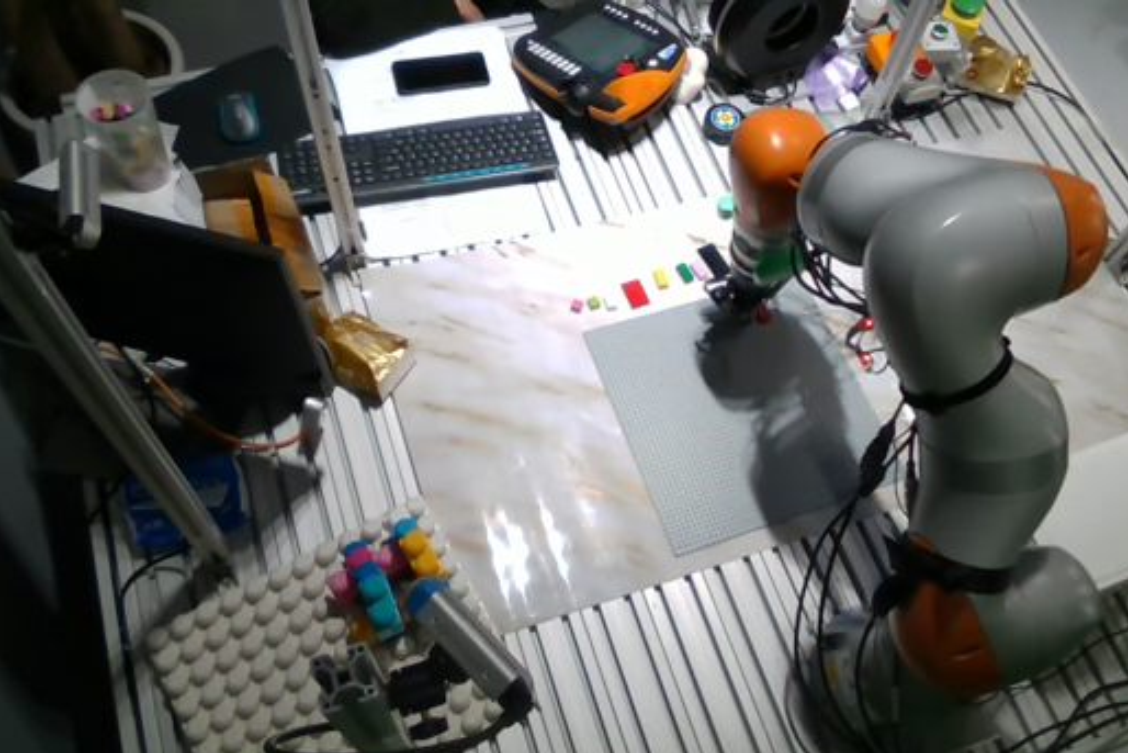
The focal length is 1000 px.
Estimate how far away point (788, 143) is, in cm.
115.0
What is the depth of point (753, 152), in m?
1.160
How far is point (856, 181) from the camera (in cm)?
98.9
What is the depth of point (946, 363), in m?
0.855
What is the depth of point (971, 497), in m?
0.913
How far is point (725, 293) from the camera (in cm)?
146.3
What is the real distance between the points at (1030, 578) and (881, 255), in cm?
37.3
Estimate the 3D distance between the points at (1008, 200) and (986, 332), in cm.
11.1
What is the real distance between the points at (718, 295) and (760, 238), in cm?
19.7
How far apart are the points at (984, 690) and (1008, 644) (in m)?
0.053
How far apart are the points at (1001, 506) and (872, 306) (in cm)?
22.1
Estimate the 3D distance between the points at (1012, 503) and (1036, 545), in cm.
14.4
